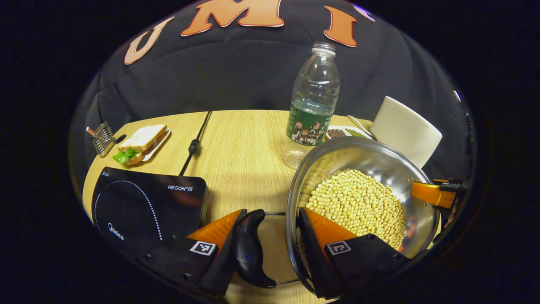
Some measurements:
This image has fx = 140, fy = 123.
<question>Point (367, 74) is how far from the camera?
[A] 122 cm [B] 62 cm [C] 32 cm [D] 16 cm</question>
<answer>C</answer>
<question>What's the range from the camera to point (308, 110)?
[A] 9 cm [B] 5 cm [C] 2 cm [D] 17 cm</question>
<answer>D</answer>
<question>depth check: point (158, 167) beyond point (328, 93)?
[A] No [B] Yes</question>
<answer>B</answer>
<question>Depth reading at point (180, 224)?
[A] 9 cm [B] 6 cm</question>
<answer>A</answer>
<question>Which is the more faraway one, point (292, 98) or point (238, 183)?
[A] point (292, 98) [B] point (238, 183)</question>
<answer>B</answer>
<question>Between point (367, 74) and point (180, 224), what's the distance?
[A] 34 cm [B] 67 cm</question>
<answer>B</answer>
